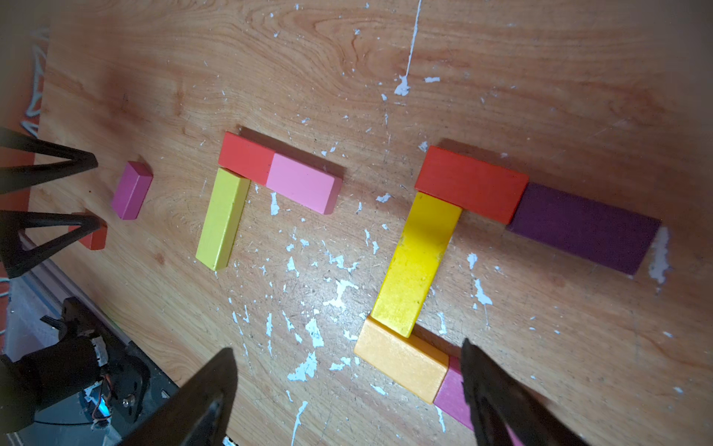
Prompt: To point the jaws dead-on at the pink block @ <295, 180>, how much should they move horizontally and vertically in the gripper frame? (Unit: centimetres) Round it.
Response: 4 centimetres to the left; 2 centimetres up

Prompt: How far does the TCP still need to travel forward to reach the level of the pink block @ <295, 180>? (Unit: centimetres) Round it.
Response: 13 centimetres

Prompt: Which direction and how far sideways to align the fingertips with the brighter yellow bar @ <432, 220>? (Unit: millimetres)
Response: 53 millimetres to the right

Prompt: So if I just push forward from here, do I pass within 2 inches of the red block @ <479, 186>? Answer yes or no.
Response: No

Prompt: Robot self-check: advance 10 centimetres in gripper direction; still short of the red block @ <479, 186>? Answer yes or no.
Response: No

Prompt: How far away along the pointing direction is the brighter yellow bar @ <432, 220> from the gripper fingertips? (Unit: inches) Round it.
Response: 3 inches

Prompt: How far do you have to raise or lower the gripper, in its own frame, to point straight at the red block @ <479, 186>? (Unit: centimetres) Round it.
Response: 4 centimetres up

